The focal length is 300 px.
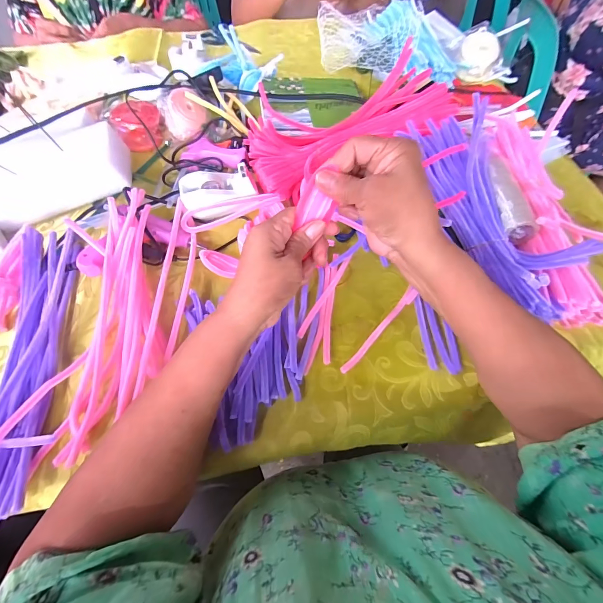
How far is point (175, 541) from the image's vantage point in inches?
9.02

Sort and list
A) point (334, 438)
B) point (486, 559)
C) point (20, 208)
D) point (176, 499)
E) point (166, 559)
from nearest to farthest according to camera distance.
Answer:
point (486, 559) → point (166, 559) → point (176, 499) → point (334, 438) → point (20, 208)

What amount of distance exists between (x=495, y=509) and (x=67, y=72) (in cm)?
95.9

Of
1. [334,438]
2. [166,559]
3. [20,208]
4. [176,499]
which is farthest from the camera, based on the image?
[20,208]

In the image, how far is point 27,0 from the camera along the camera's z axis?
0.757m

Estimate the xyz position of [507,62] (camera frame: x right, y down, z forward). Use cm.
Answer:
(62.7, -72.6, 91.7)

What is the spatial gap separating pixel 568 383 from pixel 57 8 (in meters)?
1.260

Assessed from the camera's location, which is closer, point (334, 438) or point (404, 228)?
point (404, 228)

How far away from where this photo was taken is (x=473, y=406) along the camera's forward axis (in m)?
0.313

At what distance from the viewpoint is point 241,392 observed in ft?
0.995

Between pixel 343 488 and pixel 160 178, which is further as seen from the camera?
pixel 160 178

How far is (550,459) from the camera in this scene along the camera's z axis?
244 millimetres

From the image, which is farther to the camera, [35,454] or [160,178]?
[160,178]

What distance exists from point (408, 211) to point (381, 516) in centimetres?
25.3

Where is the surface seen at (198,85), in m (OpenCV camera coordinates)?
(-0.163, -0.341, 0.477)

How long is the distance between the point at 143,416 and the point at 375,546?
0.687 ft

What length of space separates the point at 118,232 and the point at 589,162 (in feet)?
4.155

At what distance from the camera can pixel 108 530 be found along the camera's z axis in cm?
22.1

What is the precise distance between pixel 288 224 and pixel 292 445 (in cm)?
21.0

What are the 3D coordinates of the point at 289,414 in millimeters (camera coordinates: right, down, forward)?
(-12, 114, 302)

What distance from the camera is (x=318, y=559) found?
0.219 m

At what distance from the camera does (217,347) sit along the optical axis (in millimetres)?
240

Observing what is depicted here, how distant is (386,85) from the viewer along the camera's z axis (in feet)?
1.477
